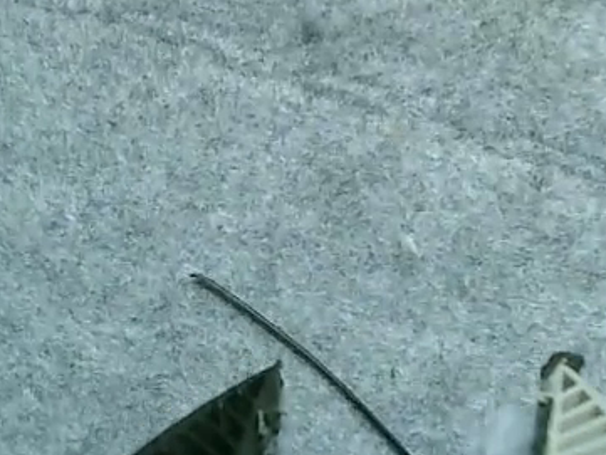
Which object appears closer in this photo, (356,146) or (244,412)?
(244,412)

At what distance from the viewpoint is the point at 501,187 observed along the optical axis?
0.178m

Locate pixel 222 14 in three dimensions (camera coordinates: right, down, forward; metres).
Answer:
(-0.020, -0.052, 0.189)

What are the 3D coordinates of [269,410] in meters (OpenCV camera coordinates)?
(-0.006, 0.031, 0.125)

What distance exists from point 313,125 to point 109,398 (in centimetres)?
9.1

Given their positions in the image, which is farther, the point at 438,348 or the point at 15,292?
the point at 15,292

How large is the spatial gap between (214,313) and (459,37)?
0.090 metres

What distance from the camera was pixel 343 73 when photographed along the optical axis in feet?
0.603

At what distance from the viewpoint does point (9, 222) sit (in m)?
0.206

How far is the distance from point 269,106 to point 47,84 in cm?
5.9

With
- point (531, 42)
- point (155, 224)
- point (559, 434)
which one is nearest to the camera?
point (559, 434)

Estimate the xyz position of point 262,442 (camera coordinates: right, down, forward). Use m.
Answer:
(-0.007, 0.035, 0.122)

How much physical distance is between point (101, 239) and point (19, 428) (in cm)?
6.0

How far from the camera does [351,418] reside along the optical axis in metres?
0.189

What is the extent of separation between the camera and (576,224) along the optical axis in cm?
17.5

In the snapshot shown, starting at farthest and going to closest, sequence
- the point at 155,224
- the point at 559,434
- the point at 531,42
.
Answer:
1. the point at 155,224
2. the point at 531,42
3. the point at 559,434

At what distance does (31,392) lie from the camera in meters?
0.208

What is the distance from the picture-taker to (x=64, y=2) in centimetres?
19.7

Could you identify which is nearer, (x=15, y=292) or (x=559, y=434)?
(x=559, y=434)

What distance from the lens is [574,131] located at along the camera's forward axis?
17.4cm

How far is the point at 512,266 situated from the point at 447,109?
0.130 feet

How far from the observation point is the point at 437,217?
18.1 centimetres

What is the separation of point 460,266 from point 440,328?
0.016 metres
